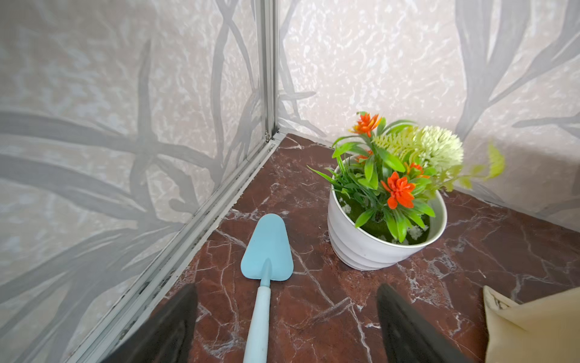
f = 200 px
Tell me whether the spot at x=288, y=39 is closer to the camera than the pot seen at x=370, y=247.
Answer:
No.
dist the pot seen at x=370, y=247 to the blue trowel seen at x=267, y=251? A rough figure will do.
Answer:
Roughly 145 millimetres.
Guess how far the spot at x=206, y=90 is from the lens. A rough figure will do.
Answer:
Roughly 327 millimetres.
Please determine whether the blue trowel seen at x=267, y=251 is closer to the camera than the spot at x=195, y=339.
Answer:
No.
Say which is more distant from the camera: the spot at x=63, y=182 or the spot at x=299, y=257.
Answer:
The spot at x=299, y=257.
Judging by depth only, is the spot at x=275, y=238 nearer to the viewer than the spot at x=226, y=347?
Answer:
No.
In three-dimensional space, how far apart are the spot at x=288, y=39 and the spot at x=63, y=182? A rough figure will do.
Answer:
Roughly 396 millimetres.
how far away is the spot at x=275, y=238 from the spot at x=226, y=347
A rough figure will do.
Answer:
Roughly 131 millimetres.
